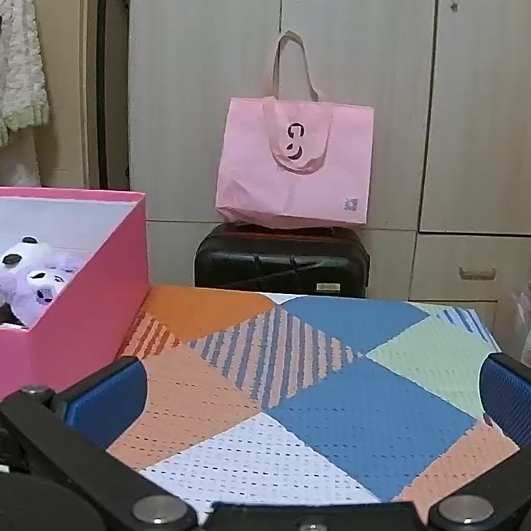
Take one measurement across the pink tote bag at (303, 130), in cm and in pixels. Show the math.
True size ≈ 31.0 cm
Opposite edges: (226, 124), (372, 137)
Size in pixels = √((372 - 226)² + (137 - 124)²) = 147 px
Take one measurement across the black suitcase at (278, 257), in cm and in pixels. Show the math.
True size ≈ 35.3 cm
Opposite edges: (196, 253), (368, 263)
Size in pixels = √((368 - 196)² + (263 - 253)²) = 172 px
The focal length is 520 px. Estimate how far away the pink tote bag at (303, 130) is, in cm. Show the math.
Distance from the camera = focal length × true size / size in pixels = 520 × 31.0 / 147 = 109.7 cm
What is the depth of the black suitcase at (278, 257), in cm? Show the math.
Distance from the camera = focal length × true size / size in pixels = 520 × 35.3 / 172 = 106.7 cm
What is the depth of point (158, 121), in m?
1.136
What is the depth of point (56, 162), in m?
1.277
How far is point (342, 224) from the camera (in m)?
1.060
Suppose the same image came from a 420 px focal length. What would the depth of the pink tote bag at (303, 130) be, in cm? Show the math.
Distance from the camera = focal length × true size / size in pixels = 420 × 31.0 / 147 = 88.6 cm
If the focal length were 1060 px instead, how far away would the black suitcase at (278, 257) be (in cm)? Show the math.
Distance from the camera = focal length × true size / size in pixels = 1060 × 35.3 / 172 = 217.5 cm
